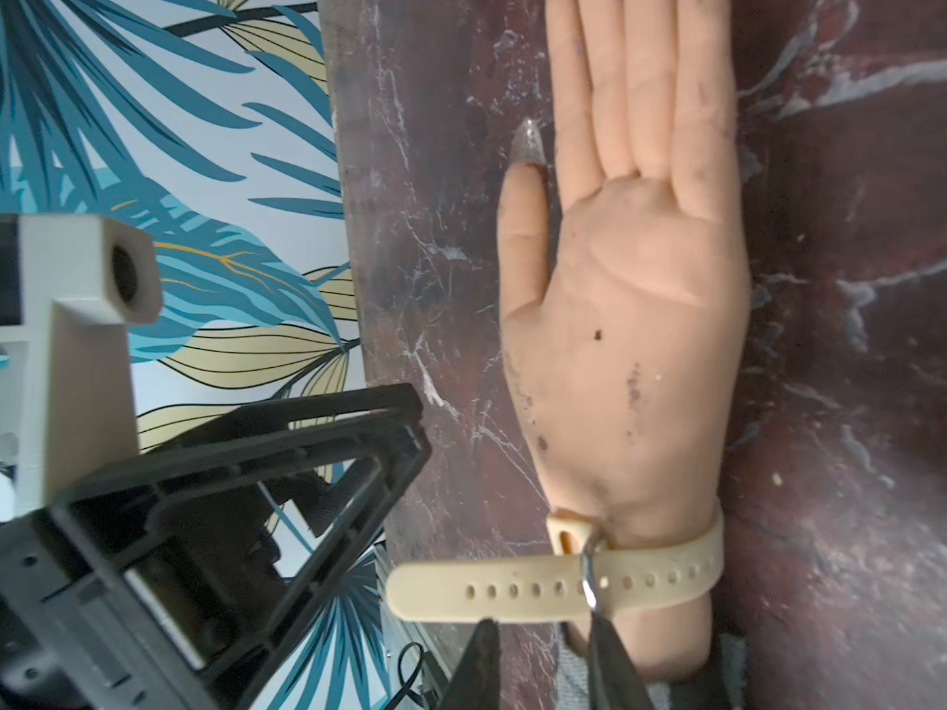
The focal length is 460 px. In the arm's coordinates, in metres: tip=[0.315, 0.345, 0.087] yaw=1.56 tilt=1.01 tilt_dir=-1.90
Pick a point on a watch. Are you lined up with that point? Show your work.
Watch: pixel (646, 579)
Where the gripper would land if lowered vertically: (673, 576)
Offset right in the image ≈ -0.004 m
Offset up in the image ≈ 0.000 m
Image right, in the arm's axes = (cos(yaw), sin(yaw)) = (cos(1.56), sin(1.56)) = (0.011, 1.000)
Image up, in the arm's axes = (-sin(yaw), cos(yaw)) = (-1.000, 0.011)
Move = offset right × image right + offset up × image up = -0.004 × (0.011, 1.000) + 0.000 × (-1.000, 0.011) = (0.000, -0.004) m
Goal = tip + move = (0.315, 0.345) + (0.000, -0.004) = (0.315, 0.341) m
Distance to move = √(0.000² + (-0.004)²) = 0.004 m
Lined up (within 0.02 m)? 0.004 < 0.02, so yes
